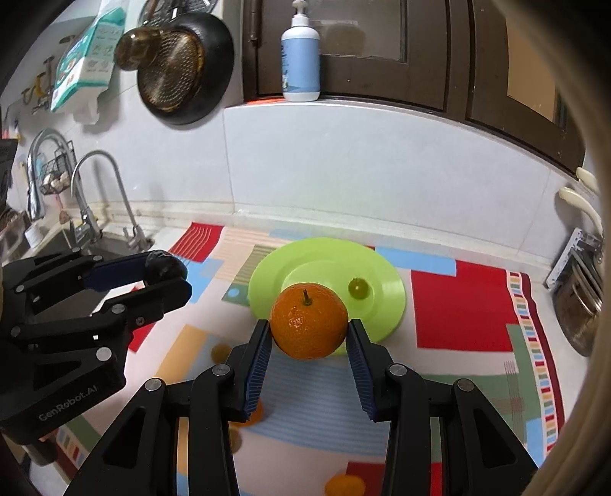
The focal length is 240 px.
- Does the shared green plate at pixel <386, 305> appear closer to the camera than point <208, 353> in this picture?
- no
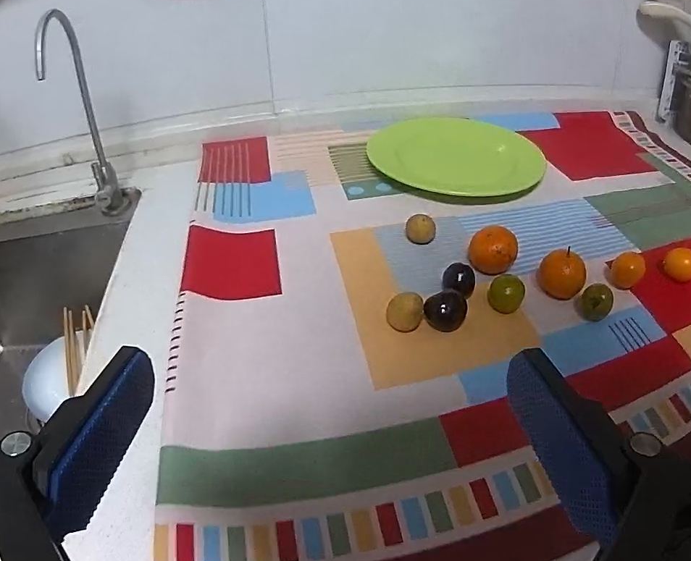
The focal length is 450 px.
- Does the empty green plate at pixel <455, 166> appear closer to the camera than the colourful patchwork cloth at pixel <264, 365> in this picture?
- no
